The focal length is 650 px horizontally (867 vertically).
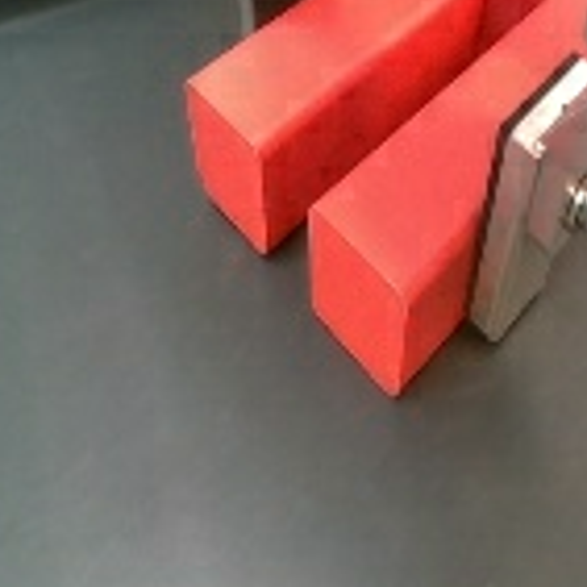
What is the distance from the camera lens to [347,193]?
0.128 m

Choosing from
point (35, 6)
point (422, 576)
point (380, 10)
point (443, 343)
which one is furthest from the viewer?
point (35, 6)

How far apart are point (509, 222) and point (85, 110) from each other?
0.115 m

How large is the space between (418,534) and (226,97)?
79 mm

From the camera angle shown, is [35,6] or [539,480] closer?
[539,480]

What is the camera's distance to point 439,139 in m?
0.134

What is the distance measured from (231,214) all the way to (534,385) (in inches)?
2.83

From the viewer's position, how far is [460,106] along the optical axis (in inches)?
5.46

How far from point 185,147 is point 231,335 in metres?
0.047

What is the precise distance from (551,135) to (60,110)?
12.8 centimetres

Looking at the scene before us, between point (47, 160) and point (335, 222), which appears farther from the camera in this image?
point (47, 160)

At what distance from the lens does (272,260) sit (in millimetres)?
147

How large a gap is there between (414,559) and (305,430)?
27mm

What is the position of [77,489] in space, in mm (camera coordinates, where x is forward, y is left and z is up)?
(122, 39, -27)

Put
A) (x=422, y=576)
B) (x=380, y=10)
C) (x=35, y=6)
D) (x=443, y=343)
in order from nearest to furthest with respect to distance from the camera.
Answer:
(x=422, y=576), (x=443, y=343), (x=380, y=10), (x=35, y=6)

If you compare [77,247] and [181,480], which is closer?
[181,480]

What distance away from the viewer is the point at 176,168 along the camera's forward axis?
163 millimetres

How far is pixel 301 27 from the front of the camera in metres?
0.154

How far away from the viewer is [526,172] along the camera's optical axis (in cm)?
10.7

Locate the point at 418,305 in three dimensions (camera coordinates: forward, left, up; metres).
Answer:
(0.120, -0.023, -0.002)

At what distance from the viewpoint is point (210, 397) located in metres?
0.130

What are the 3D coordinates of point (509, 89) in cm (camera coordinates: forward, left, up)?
(14.0, -4.8, 3.4)

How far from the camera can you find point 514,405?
0.124 meters
